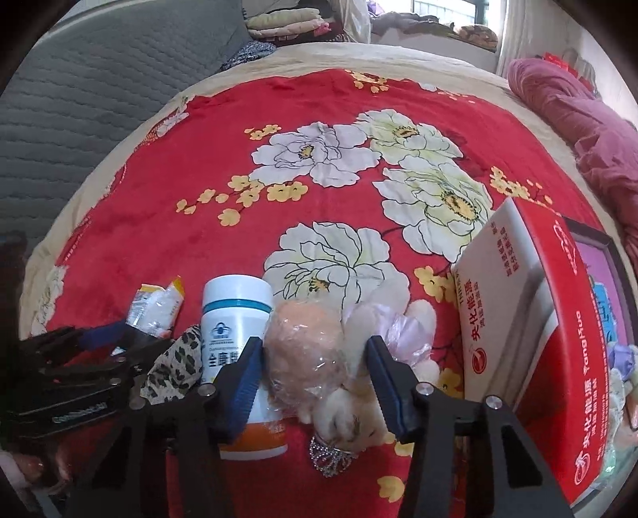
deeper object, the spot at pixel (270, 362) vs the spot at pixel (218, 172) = spot at pixel (218, 172)
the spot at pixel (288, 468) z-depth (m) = 0.114
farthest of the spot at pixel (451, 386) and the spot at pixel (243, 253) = spot at pixel (243, 253)
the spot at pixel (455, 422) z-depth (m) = 0.060
